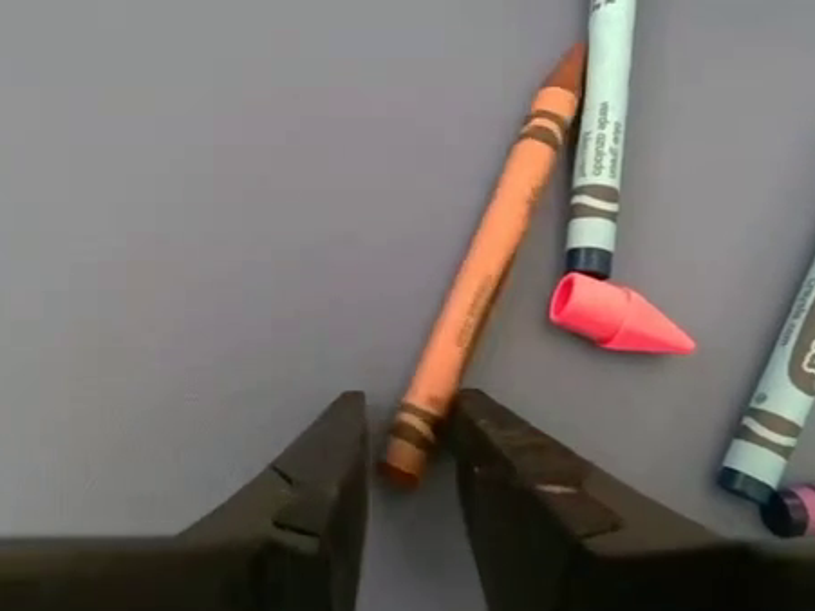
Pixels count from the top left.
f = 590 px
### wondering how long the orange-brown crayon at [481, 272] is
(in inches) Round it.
4 in

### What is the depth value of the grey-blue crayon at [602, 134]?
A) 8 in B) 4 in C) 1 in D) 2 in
B)

